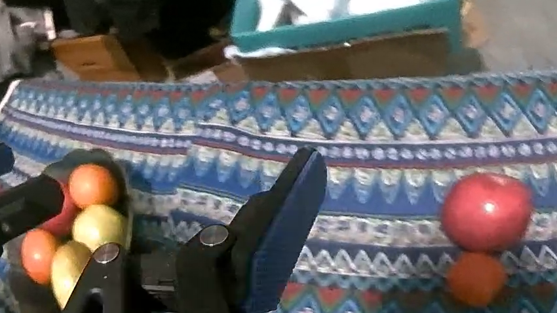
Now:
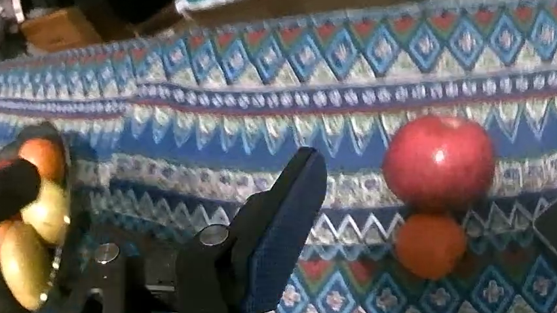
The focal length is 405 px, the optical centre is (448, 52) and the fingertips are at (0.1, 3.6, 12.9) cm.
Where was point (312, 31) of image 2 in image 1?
[371, 94]
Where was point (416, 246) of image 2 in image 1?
[463, 280]
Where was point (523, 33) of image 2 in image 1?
[554, 104]
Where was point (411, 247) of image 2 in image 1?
[459, 281]
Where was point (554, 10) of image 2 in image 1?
out of view
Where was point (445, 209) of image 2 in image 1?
[489, 251]
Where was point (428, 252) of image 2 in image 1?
[473, 285]
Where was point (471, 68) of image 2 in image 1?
[510, 133]
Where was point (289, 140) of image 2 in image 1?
[349, 187]
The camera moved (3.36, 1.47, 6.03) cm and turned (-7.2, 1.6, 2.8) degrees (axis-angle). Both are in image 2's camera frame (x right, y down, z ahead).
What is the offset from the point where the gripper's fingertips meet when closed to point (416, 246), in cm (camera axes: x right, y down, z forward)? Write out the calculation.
In image 1: (463, 280)
Lens distortion: too large to triangulate
Depth ≈ 23.0 cm
Right of the camera ≈ -2.0 cm
Down from the camera ≈ 12.0 cm
Offset = (right, down, depth) − fingertips = (-2.0, 12.0, 23.0) − (0.1, 3.6, 12.9) = (-2.1, 8.4, 10.1) cm
Would closing now pinch that exact spot? no
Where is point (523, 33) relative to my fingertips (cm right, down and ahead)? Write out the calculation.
In image 1: (554, 104)
Lens distortion: too large to triangulate
Depth ≈ 35.2 cm
Right of the camera = (x − centre x) × depth ÷ focal length = (523 − 448) × 35.2 ÷ 405 = 6.5 cm
Down from the camera = (y − centre y) × depth ÷ focal length = (33 − 52) × 35.2 ÷ 405 = -1.7 cm
Offset = (right, down, depth) − fingertips = (6.5, -1.7, 35.2) − (0.1, 3.6, 12.9) = (6.4, -5.3, 22.3) cm
Would closing now pinch that exact spot? no
